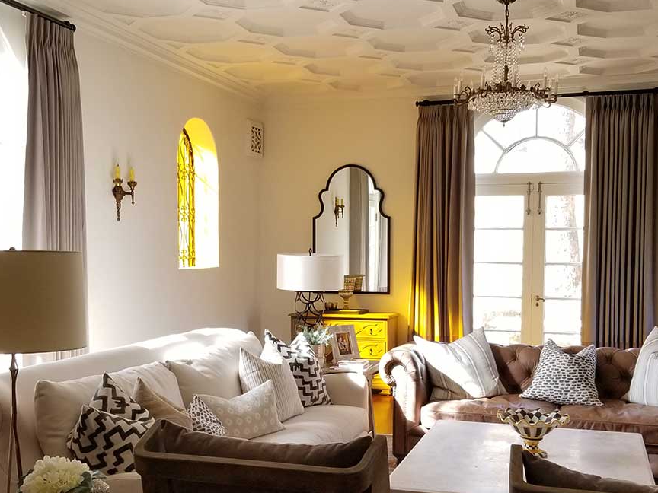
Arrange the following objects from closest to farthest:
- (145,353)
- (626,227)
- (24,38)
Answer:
(145,353) → (24,38) → (626,227)

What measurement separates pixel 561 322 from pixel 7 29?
537cm

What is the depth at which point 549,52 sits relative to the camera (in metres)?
6.76

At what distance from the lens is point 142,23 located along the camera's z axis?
5.80 metres

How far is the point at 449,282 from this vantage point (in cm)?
783

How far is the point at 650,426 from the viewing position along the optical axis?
15.9 ft

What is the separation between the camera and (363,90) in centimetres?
813

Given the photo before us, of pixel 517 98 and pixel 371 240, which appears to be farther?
pixel 371 240

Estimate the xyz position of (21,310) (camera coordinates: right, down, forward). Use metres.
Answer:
(-0.94, 0.20, 2.52)

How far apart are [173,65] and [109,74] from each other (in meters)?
0.92

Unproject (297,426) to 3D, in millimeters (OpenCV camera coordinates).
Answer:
(-166, 940, 4348)

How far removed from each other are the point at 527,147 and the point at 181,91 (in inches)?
128

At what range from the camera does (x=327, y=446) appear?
196cm

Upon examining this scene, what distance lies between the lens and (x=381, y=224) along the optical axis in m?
8.21

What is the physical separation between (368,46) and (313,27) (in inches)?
26.8

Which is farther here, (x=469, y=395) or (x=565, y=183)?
(x=565, y=183)

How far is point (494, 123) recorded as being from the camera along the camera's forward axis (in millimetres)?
7997

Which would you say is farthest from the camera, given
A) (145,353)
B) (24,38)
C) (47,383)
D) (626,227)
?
(626,227)

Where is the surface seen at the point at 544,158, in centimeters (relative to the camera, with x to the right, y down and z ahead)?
(198, -80, 790)

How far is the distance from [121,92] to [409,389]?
2890mm

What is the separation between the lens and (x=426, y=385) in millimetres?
5477

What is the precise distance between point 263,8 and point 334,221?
3191 millimetres

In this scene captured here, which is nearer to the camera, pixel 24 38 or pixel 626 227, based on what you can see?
pixel 24 38
